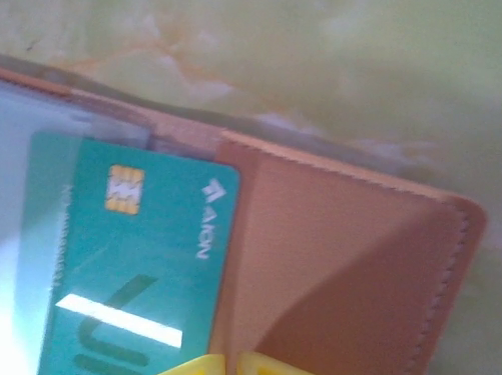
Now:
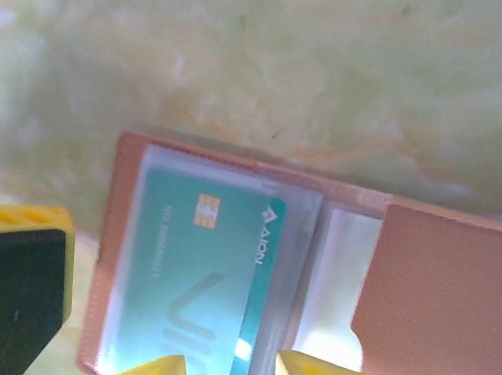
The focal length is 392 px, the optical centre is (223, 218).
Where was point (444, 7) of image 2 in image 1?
out of view
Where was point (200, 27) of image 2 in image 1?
out of view
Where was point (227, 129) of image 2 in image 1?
out of view
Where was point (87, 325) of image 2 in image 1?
out of view
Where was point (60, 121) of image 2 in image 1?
out of view
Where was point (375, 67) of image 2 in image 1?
out of view
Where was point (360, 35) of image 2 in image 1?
out of view
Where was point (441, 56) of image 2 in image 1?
out of view
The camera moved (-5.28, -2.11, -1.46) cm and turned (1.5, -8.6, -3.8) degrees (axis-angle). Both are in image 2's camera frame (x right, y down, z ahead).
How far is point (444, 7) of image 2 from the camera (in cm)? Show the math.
Match in image 1: out of view, so can't triangulate
Depth ≈ 11.3 cm
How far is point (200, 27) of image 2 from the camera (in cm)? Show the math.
Match in image 1: out of view, so can't triangulate
Depth ≈ 14.5 cm
